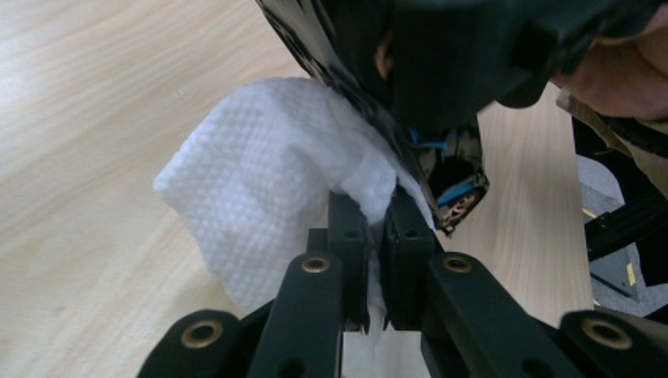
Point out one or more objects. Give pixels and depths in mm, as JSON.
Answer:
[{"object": "wipe", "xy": [268, 181], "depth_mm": 99}, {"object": "car", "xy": [456, 170], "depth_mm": 108}]

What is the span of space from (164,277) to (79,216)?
46 mm

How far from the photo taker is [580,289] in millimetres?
212

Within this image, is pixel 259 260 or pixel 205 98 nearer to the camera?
pixel 259 260

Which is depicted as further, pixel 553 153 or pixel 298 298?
pixel 553 153

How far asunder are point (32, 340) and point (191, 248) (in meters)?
0.059

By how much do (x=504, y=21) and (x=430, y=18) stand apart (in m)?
0.011

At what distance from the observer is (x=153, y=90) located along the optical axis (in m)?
0.197

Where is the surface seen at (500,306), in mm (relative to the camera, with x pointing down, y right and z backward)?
(20, 28, -57)

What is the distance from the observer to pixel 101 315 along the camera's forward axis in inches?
4.97

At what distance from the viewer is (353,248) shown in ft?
0.247

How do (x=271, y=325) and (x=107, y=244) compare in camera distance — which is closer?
(x=271, y=325)

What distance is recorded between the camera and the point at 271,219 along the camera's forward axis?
0.338 ft

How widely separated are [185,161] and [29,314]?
84 mm

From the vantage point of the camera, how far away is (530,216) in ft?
0.782

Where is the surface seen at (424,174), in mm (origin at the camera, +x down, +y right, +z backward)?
(-4, 23, -88)

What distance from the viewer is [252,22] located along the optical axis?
0.270 meters

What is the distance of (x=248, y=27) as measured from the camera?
26.4 cm
